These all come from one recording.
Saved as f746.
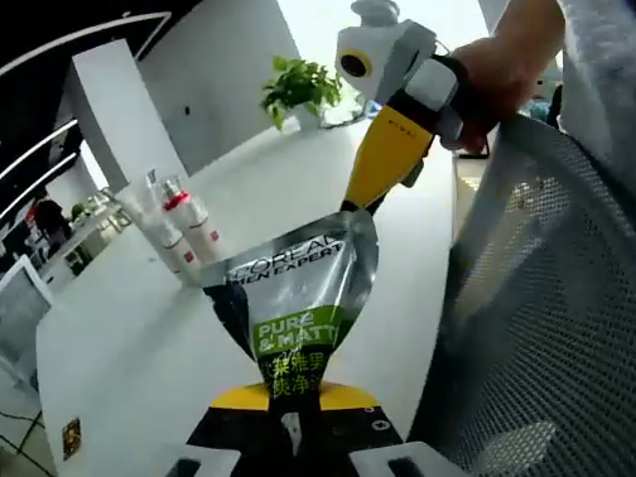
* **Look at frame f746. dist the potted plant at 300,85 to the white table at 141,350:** 44 in
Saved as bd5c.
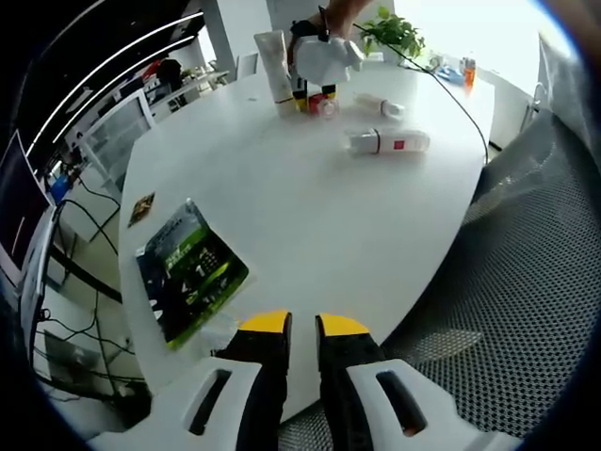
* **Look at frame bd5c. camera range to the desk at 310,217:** 8 in
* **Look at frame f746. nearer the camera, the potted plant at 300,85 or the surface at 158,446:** the surface at 158,446
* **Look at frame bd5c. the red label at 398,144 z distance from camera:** 9 in
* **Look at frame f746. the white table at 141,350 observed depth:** 12 in
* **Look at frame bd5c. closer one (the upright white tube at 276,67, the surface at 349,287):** the surface at 349,287
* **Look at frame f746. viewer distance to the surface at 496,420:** 4 in
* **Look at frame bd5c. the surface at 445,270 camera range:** 5 in
